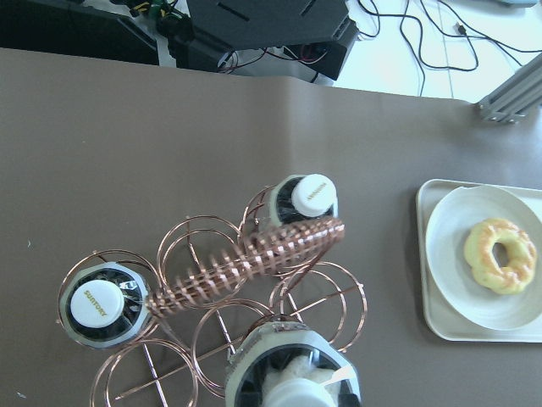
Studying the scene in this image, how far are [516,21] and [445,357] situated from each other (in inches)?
32.17

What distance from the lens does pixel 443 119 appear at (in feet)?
1.99

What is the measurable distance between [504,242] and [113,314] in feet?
1.66

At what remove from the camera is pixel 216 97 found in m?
0.55

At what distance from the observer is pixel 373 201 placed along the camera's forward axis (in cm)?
54.1

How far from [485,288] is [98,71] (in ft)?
1.95

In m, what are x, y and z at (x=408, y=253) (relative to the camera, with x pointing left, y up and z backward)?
(-0.183, -0.064, -0.526)

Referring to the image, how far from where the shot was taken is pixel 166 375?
0.43m

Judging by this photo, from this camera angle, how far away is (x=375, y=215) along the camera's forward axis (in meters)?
0.54

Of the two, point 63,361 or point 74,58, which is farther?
point 74,58

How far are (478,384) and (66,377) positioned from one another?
0.48 m

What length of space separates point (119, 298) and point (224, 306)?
229 millimetres

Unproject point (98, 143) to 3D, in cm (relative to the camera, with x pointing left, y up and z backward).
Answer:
(21.8, 7.8, -49.6)

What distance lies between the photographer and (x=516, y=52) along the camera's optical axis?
0.87 m

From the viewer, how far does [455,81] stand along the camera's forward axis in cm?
79.7

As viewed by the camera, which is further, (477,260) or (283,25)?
(283,25)

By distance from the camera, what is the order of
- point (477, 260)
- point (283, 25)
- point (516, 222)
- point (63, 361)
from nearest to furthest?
1. point (63, 361)
2. point (477, 260)
3. point (516, 222)
4. point (283, 25)

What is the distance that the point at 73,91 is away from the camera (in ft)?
1.68

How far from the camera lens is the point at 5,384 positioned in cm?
40.0

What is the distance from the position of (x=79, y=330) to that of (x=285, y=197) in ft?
0.63

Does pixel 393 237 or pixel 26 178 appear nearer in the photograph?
pixel 26 178

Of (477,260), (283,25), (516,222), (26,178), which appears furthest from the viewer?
(283,25)

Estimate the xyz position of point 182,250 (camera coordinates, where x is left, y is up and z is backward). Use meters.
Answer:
(0.107, -0.054, -0.475)
